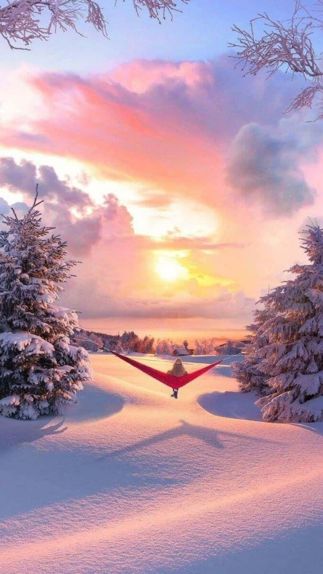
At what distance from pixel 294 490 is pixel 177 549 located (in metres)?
2.19

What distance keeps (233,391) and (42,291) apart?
11789 millimetres

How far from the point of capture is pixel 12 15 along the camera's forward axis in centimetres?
498

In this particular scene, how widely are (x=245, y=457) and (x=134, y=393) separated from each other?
5961 mm

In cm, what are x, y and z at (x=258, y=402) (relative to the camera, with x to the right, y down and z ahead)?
(331, 396, 1359)

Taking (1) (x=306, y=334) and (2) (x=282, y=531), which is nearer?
(2) (x=282, y=531)

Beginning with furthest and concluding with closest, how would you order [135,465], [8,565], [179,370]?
[179,370] > [135,465] > [8,565]

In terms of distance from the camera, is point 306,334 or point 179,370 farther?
point 179,370

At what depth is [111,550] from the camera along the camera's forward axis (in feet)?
13.4

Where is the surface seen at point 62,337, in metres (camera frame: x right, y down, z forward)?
(-2.68, 1.38, 10.78)

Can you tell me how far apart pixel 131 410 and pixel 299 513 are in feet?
24.0

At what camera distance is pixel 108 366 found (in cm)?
2544

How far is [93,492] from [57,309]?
5.59 meters

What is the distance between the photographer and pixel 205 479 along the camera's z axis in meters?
6.82

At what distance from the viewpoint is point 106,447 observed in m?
8.17

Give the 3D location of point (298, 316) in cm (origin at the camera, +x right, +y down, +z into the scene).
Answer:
(452, 98, 1312)

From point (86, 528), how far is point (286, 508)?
2.59 meters

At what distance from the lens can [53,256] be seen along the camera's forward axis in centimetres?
1130

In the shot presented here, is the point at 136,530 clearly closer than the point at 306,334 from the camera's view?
Yes

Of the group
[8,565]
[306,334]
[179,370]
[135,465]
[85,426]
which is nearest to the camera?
[8,565]

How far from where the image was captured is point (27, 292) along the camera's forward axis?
10492mm

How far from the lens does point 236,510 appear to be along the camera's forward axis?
4.86 m

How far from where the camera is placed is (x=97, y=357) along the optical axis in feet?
106
